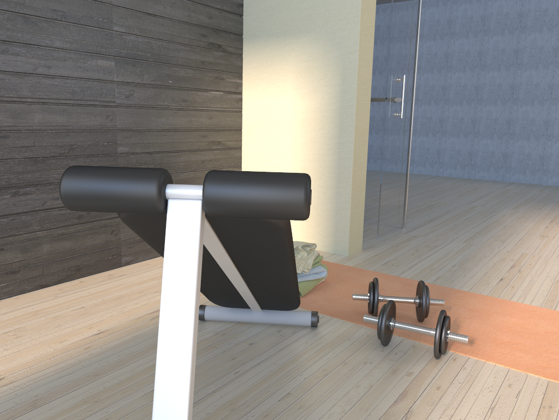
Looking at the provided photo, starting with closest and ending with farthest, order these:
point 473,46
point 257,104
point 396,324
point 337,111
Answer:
point 396,324
point 337,111
point 257,104
point 473,46

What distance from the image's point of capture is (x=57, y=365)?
1.64 m

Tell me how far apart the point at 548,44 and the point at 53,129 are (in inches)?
270

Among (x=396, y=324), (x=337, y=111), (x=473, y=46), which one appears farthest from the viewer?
(x=473, y=46)

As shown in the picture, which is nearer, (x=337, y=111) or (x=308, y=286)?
(x=308, y=286)

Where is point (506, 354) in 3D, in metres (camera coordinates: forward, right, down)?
(1.80, 0.85, 0.54)

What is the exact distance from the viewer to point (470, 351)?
71.4 inches

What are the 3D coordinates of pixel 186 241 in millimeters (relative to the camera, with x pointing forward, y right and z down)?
(837, -160, 54)

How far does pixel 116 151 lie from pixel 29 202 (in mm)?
533

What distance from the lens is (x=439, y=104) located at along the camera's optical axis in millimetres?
7744

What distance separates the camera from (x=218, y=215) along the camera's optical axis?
32.9 inches

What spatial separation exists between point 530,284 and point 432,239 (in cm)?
99

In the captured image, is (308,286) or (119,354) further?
(308,286)

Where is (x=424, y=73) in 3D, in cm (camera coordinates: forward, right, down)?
(781, 235, -221)

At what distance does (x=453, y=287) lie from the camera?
2.52 meters

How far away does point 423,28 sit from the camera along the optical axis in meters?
7.73

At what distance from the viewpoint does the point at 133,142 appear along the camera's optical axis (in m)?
2.68

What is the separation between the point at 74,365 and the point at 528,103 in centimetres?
718

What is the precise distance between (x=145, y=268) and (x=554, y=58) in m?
6.57

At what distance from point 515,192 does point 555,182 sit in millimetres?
1223

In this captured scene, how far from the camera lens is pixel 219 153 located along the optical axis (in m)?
3.26

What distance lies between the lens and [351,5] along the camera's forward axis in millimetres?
2819

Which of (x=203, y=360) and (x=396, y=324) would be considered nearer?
(x=203, y=360)
